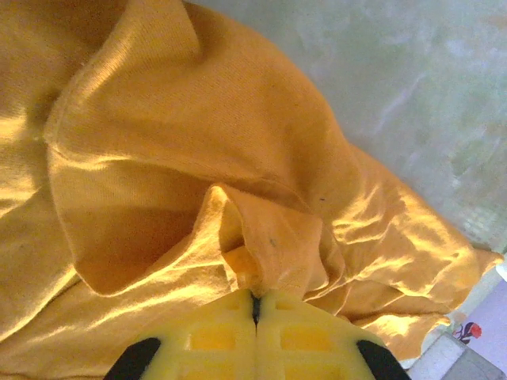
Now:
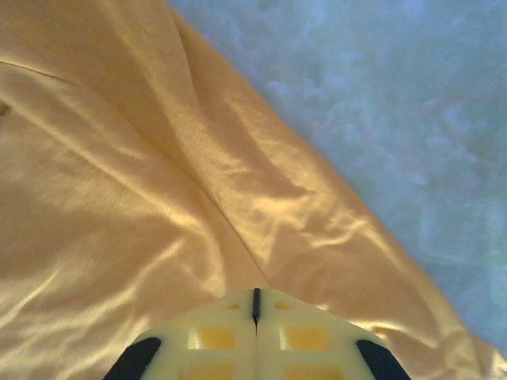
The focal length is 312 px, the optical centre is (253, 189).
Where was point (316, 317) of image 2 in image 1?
on the gripper
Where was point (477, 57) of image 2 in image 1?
out of view
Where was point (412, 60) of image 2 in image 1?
out of view
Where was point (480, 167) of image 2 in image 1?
out of view
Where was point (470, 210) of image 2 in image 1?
out of view
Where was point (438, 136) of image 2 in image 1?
out of view
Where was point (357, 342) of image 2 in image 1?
on the gripper
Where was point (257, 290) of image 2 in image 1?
on the gripper
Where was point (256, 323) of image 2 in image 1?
on the gripper
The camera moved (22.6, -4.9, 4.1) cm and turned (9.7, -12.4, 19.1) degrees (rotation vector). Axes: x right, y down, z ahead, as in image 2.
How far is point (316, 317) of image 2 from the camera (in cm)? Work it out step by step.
Same point in image 1: it moves with the camera, so can't triangulate
Depth by eye ≈ 7.3 cm
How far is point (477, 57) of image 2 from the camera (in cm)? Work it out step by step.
Same point in image 1: out of view, so can't triangulate
Depth by eye ≈ 24.9 cm
